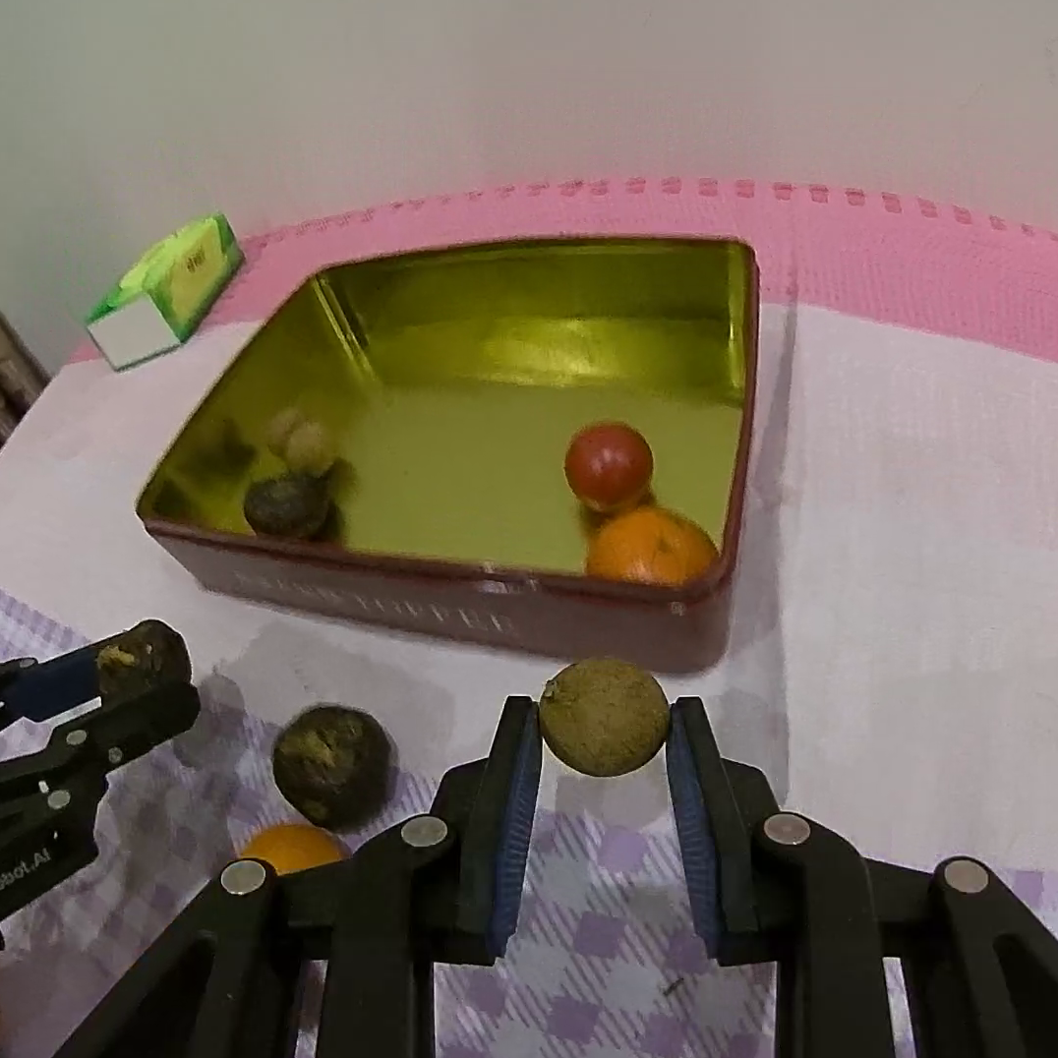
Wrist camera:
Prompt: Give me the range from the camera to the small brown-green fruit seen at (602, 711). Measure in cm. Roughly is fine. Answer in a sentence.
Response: In camera coordinates, the small brown-green fruit seen at (602, 711) has a depth of 11 cm.

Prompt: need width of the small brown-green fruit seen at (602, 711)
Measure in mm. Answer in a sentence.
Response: The real-world width of the small brown-green fruit seen at (602, 711) is close to 24 mm.

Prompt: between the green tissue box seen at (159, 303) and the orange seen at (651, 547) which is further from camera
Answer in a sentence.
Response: In terms of distance to the camera, between the green tissue box seen at (159, 303) and the orange seen at (651, 547) the larger belongs to the green tissue box.

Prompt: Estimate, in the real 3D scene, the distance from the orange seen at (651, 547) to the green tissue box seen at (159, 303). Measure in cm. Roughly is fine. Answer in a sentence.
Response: Going straight from the orange seen at (651, 547) to the green tissue box seen at (159, 303) covers 44 cm.

